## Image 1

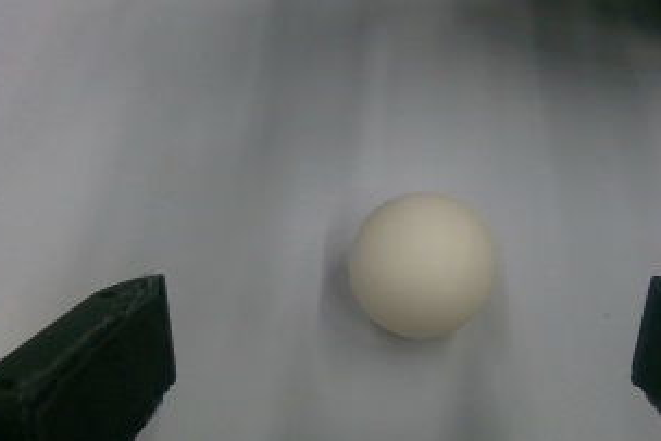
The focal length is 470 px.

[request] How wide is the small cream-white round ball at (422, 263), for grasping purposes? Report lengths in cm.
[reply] Approx. 3.9 centimetres.
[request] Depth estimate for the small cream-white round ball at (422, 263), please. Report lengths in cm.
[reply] Approx. 11.7 centimetres.
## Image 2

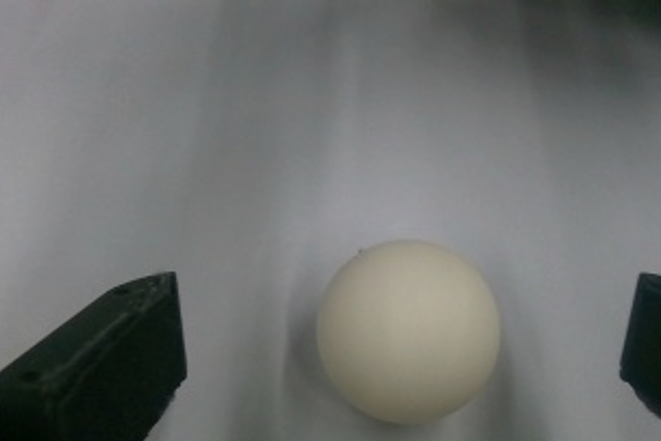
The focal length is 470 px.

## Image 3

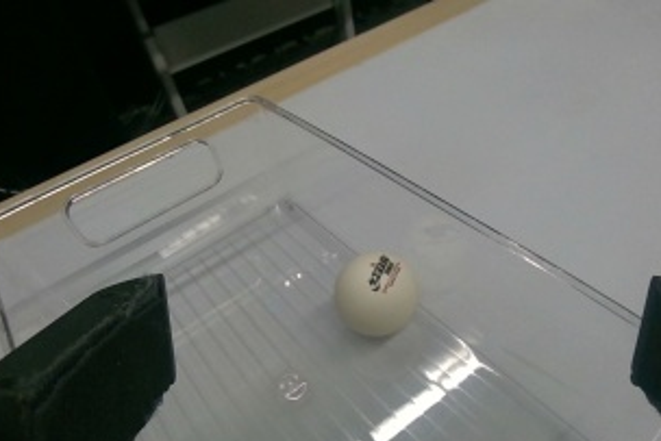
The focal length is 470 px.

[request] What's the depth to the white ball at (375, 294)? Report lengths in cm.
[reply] Approx. 21.8 centimetres.
